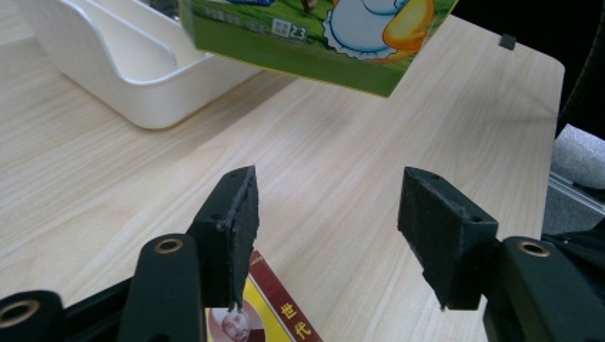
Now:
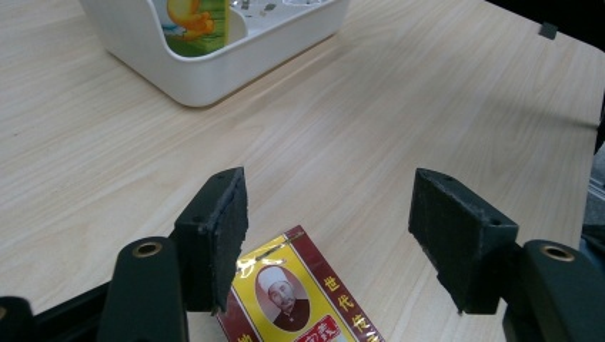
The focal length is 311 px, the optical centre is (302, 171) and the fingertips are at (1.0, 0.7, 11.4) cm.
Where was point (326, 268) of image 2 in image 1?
[283, 295]
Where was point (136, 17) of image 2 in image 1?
[84, 41]
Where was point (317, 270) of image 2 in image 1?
[274, 297]
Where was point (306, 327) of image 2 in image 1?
out of view
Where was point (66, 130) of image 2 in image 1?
[13, 158]
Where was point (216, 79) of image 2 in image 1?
[174, 100]
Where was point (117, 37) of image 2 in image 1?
[71, 59]
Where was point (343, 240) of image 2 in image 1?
[305, 261]
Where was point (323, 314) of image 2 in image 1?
out of view
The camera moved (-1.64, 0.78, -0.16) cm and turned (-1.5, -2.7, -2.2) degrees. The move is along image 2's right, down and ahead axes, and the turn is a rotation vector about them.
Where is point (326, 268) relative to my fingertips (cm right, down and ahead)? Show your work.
In image 1: (283, 295)
Lens distortion: small
Without the rotation = (283, 295) rotated by (1.5, 2.7, 2.2) degrees = (293, 285)
Disparity in x = 293 - 326 = -33 px
Pixels from centre = 293 - 302 = -9 px
Depth = (focal length · move right - pixels from centre · move ahead) / disparity = (311 · (-1.64) - (-9) · (-0.16)) / (-33) = (-510.04 - 1.44) / (-33) = -511.48 / (-33) = 15.5 cm
Right of the camera = (x - centre x) · depth / focal length = (326 - 302) · 15.5 / 311 = 1.2 cm
Down from the camera = (y - centre y) · depth / focal length = (268 - 171) · 15.5 / 311 = 4.8 cm
Offset = (right, down, depth) - fingertips = (1.2, 4.8, 15.5) - (1.0, 0.7, 11.4) = (0.2, 4.1, 4.1) cm
Would closing now pinch that exact spot? no
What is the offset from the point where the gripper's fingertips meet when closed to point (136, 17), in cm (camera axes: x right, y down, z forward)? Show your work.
In image 1: (84, 41)
Lens distortion: small
Without the rotation = (84, 41) rotated by (1.5, 2.7, 2.2) degrees = (108, 28)
Disparity in x = 108 - 136 = -28 px
Pixels from centre = 108 - 302 = -194 px
Depth = (focal length · move right - pixels from centre · move ahead) / disparity = (311 · (-1.64) - (-194) · (-0.16)) / (-28) = (-510.04 - 31.04) / (-28) = -541.08 / (-28) = 19.3 cm
Right of the camera ≈ -10.5 cm
Down from the camera ≈ -9.7 cm
Offset = (right, down, depth) - fingertips = (-10.5, -9.7, 19.3) - (1.0, 0.7, 11.4) = (-11.5, -10.4, 7.9) cm
Would closing now pinch that exact spot? no
